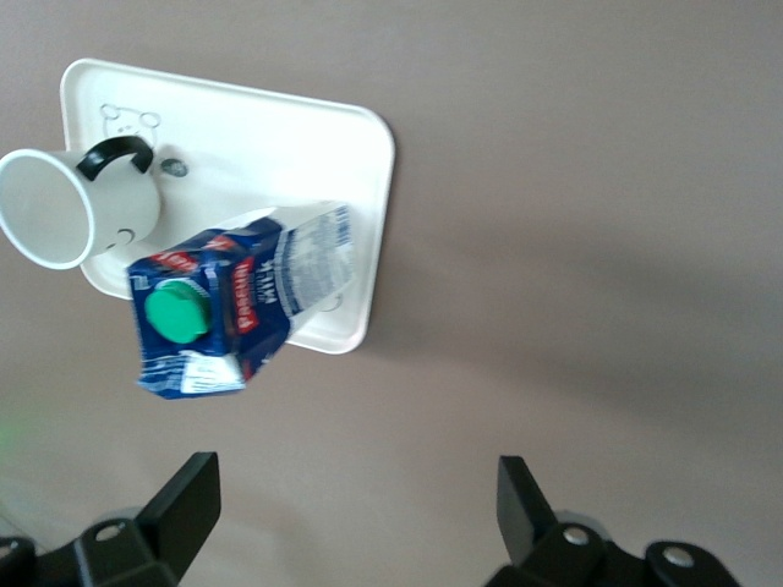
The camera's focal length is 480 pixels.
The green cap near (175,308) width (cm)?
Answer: 3.0 centimetres
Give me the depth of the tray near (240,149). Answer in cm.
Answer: 40.4 centimetres
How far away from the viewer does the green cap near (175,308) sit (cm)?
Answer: 22.8 centimetres
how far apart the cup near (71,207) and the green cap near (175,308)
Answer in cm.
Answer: 28.0 centimetres
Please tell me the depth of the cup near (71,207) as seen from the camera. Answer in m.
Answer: 0.421 metres
